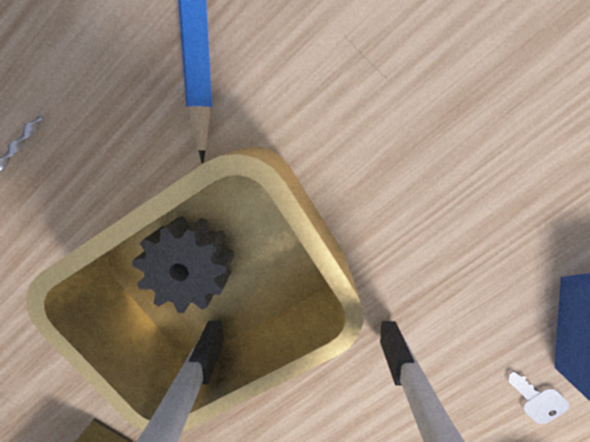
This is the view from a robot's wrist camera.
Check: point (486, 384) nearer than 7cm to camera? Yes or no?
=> no
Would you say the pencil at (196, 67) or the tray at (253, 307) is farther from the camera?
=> the tray
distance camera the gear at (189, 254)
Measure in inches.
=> 4.7in
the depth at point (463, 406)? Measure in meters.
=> 0.162m
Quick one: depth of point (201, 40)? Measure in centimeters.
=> 10.9cm
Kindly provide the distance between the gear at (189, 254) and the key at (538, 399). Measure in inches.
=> 7.2in
